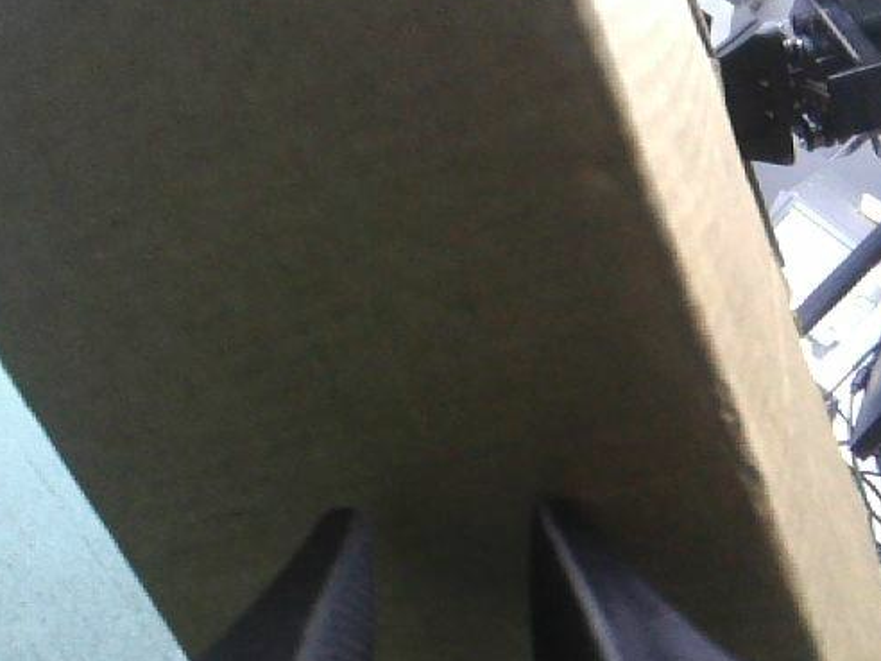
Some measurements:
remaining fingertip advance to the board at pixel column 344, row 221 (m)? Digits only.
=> 0.007
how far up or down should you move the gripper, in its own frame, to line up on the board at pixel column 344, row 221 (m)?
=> up: 0.047
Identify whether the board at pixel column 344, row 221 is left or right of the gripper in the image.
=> left
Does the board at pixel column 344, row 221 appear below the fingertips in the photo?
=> no
